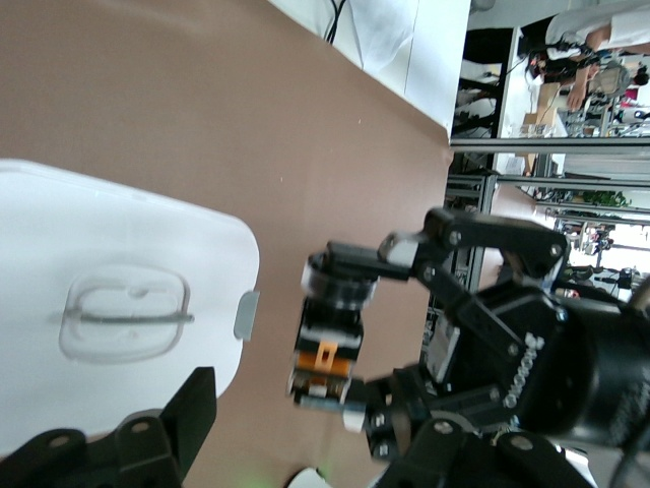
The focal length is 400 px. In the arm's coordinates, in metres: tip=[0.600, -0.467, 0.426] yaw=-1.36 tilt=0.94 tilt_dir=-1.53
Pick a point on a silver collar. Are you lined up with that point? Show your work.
Silver collar: at (338, 287)
Where the gripper would land if it went straight down: (50, 282)
Error right in the image ≈ 0.035 m
Error up in the image ≈ 0.038 m
Image right, in the arm's axes = (cos(yaw), sin(yaw)) = (cos(-1.36), sin(-1.36)) = (0.209, -0.978)
Image up, in the arm's axes = (-sin(yaw), cos(yaw)) = (0.978, 0.209)
Move = error right × image right + error up × image up = 0.035 × (0.209, -0.978) + 0.038 × (0.978, 0.209) = (0.044, -0.026) m
New position = tip + move = (0.600, -0.467) + (0.044, -0.026) = (0.644, -0.493) m
Length of the move = √(0.044² + (-0.026)²) = 0.051 m
Lined up (within 0.02 m)? 0.051 ≥ 0.02, so no
